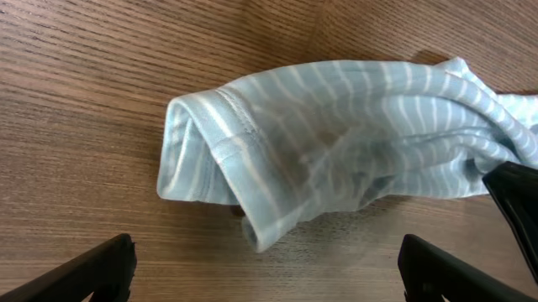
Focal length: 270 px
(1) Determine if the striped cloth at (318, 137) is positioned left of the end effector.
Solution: No
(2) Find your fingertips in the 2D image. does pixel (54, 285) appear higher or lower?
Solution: Lower
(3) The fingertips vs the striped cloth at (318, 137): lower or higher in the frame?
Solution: Lower
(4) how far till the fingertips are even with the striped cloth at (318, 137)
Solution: 0.067 m
